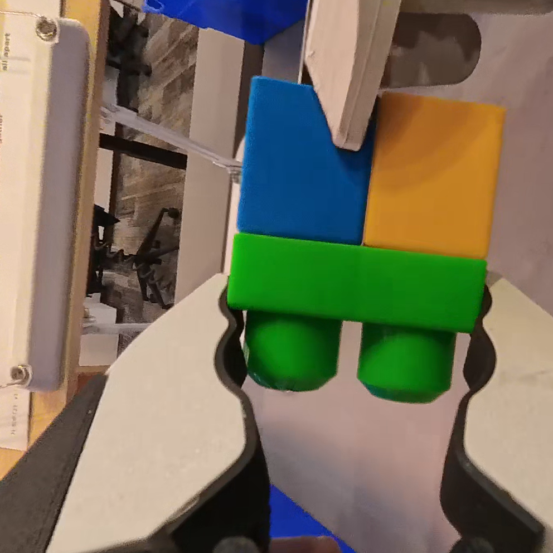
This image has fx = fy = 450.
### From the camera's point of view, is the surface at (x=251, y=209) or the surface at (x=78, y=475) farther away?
the surface at (x=251, y=209)

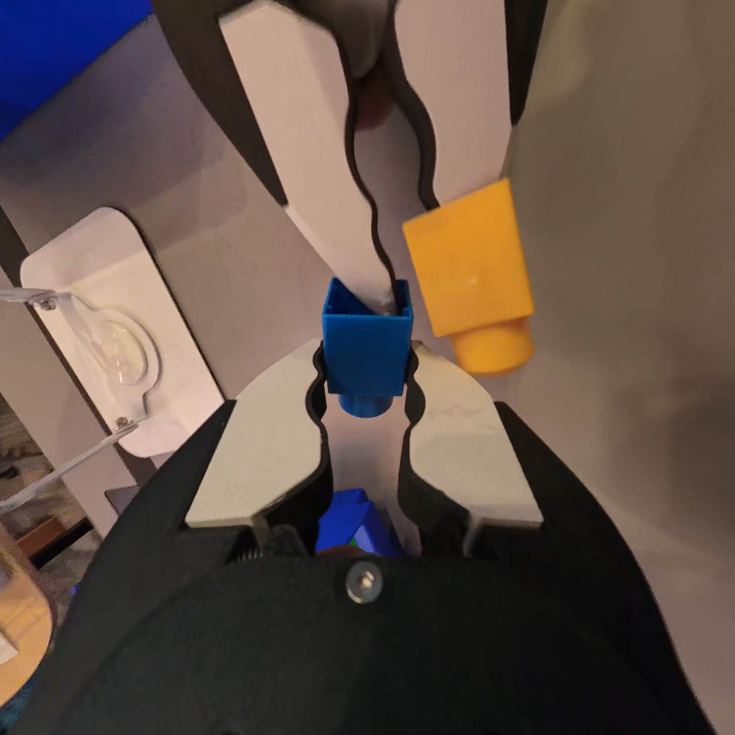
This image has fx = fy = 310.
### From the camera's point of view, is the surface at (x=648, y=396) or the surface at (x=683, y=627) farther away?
the surface at (x=683, y=627)

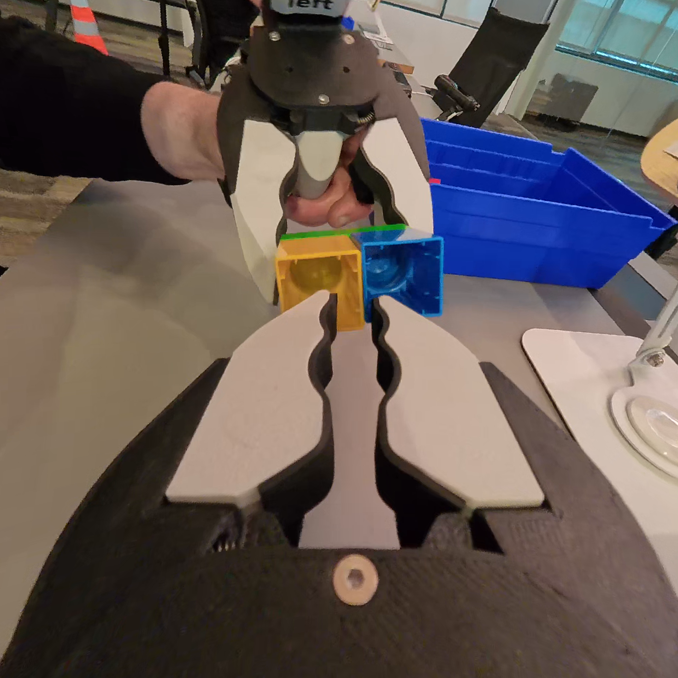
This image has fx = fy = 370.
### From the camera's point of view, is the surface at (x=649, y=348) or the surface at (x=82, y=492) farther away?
the surface at (x=649, y=348)

